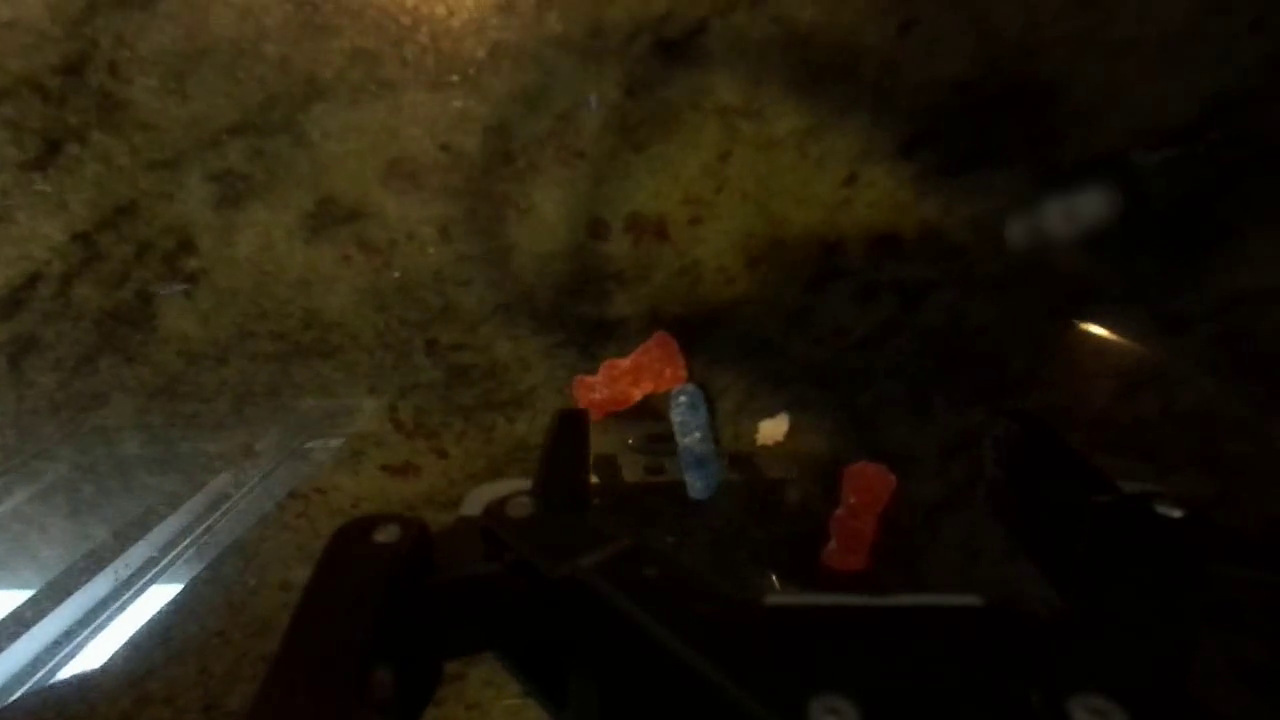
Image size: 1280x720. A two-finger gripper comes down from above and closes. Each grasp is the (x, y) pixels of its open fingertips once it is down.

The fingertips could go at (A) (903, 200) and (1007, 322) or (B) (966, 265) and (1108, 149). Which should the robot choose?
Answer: B

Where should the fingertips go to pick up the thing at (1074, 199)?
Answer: [[989, 149], [1076, 262]]

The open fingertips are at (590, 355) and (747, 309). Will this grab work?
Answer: No

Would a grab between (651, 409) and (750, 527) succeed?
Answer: No

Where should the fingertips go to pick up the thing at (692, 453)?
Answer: [[621, 468], [775, 422]]

